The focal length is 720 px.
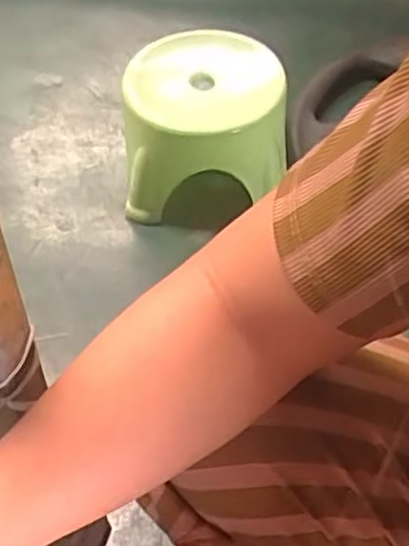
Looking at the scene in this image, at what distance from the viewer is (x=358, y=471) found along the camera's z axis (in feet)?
1.35

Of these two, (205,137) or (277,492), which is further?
(205,137)

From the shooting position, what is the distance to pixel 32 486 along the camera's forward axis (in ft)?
1.05

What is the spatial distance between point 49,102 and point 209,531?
0.90 metres

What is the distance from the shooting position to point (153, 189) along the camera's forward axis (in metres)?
0.96

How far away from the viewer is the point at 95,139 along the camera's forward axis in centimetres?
111.4

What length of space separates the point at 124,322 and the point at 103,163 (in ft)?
2.49

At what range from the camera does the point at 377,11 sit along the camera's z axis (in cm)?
135.2

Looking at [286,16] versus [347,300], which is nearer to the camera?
[347,300]

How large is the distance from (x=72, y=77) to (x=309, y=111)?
40.0 centimetres

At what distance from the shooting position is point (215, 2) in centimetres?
131.0

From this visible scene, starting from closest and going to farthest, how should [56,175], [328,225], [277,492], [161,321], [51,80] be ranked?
[328,225] < [161,321] < [277,492] < [56,175] < [51,80]

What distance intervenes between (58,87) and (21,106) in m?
0.08

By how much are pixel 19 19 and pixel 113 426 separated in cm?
119.5

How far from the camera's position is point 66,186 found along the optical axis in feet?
3.41

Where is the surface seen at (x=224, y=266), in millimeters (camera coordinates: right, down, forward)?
(9, -3, 336)

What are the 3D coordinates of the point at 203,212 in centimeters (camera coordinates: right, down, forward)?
(-0.3, -8.1, 99.3)

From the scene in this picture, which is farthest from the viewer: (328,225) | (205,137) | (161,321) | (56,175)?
(56,175)

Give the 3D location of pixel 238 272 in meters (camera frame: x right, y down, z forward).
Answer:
(0.015, 0.000, 0.328)

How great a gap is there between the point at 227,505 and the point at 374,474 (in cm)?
8.6

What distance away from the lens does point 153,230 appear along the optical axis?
1007mm

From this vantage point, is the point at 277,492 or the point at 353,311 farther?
the point at 277,492

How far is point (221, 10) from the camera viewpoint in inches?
51.62
